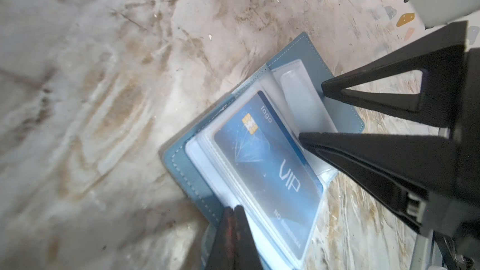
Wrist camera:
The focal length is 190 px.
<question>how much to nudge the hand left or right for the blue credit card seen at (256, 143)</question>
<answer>Looks like 0.5 in right.</answer>
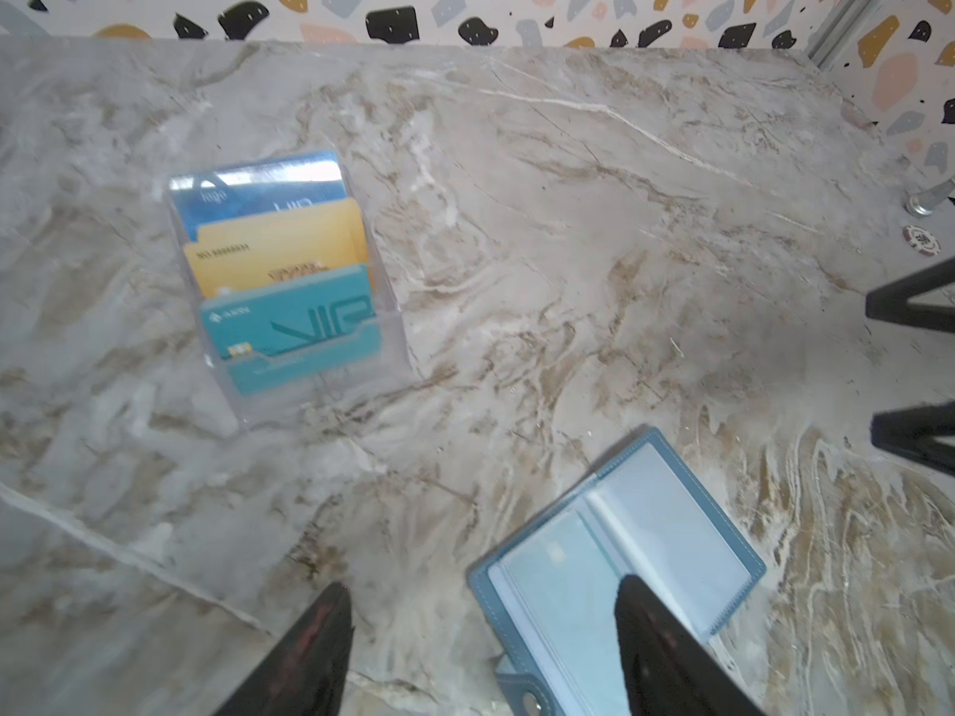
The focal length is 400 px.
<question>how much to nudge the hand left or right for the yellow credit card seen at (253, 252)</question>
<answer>Looks like 5.0 in left.</answer>
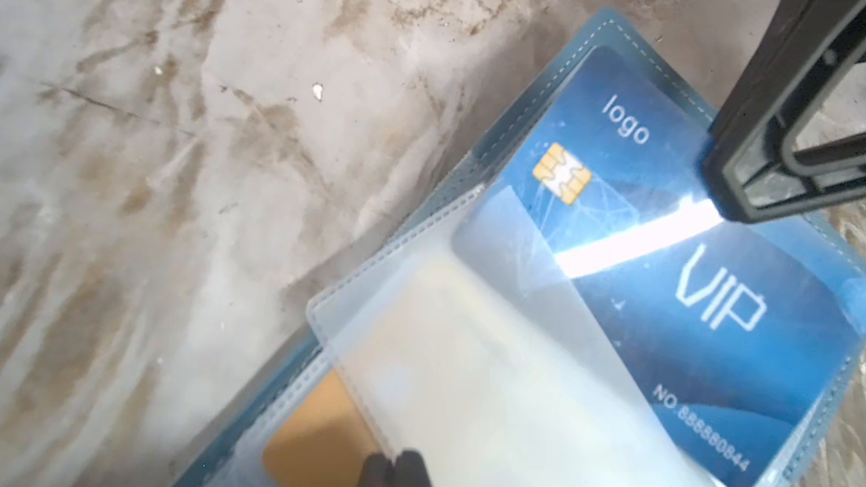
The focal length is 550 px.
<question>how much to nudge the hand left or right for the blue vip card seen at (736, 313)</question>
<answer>Looks like 3.1 in right.</answer>
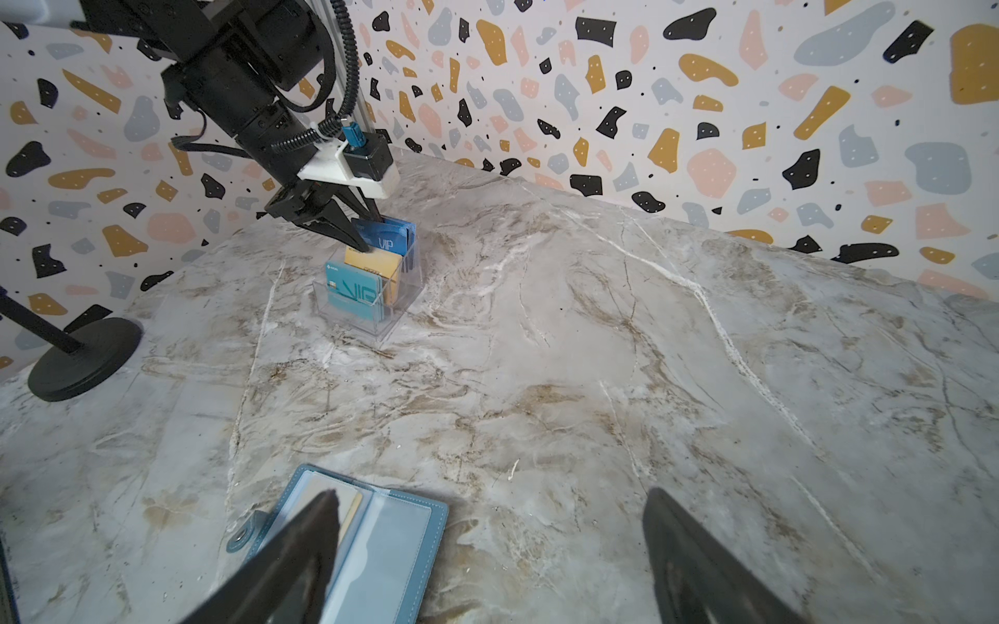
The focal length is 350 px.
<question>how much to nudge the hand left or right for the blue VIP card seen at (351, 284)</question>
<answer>Looks like 6.8 in left.</answer>
